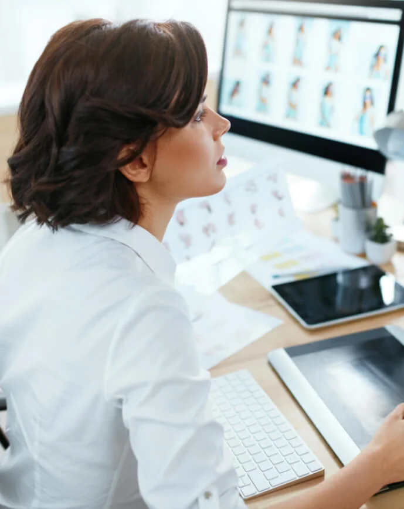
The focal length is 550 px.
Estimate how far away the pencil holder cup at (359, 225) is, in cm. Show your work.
Opposite edges: (357, 209), (357, 254)
Actual size ~ 10.2 cm
Size in the image = 254 - 209 = 45 px
Distance from the camera = focal length * actual size / size in the image = 550 * 10.2 / 45 = 124.7 cm
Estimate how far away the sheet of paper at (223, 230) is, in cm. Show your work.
Opposite edges: (174, 258), (291, 200)
Actual size ~ 29.0 cm
Size in the image = sqrt((291 - 174)**2 + (258 - 200)**2) = 131 px
Distance from the camera = focal length * actual size / size in the image = 550 * 29.0 / 131 = 121.8 cm
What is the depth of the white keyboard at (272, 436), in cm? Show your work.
Opposite edges: (241, 369), (283, 488)
Actual size ~ 17.0 cm
Size in the image = sqrt((283 - 241)**2 + (488 - 369)**2) = 126 px
Distance from the camera = focal length * actual size / size in the image = 550 * 17.0 / 126 = 74.2 cm
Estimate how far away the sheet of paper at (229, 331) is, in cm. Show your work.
Opposite edges: (178, 282), (226, 359)
Actual size ~ 16.5 cm
Size in the image = sqrt((226 - 178)**2 + (359 - 282)**2) = 91 px
Distance from the camera = focal length * actual size / size in the image = 550 * 16.5 / 91 = 99.7 cm
